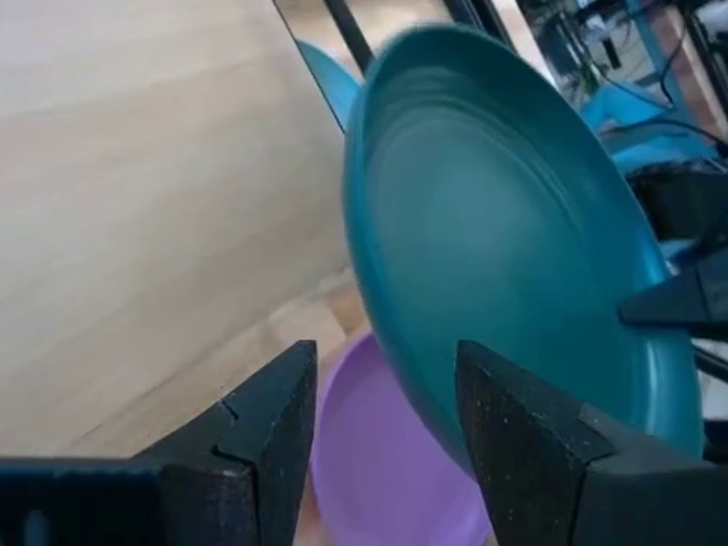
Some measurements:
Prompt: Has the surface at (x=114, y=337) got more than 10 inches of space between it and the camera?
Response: no

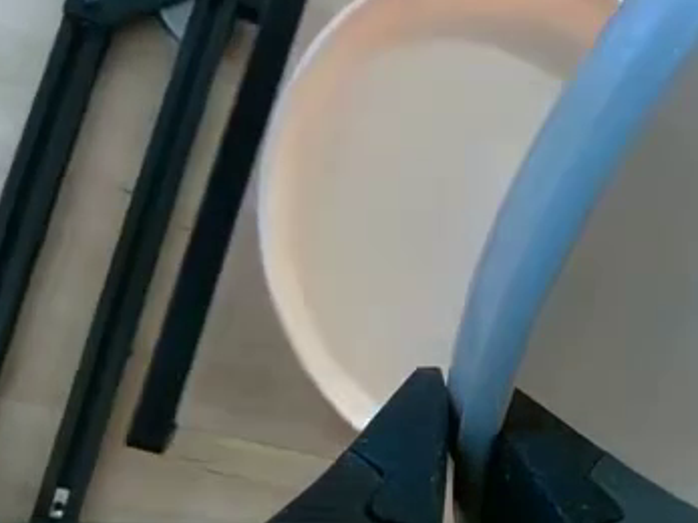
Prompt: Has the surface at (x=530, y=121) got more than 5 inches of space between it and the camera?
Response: yes

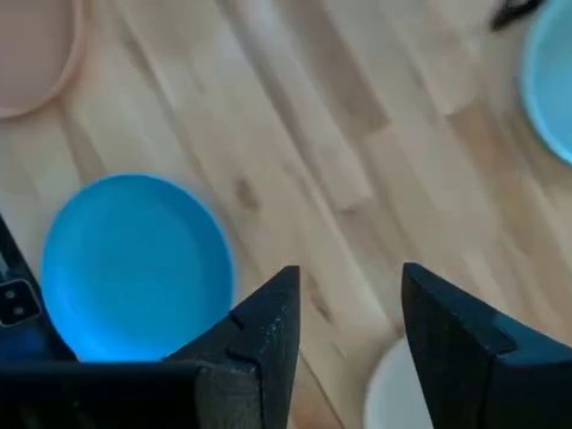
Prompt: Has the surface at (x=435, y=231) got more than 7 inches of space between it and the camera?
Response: yes

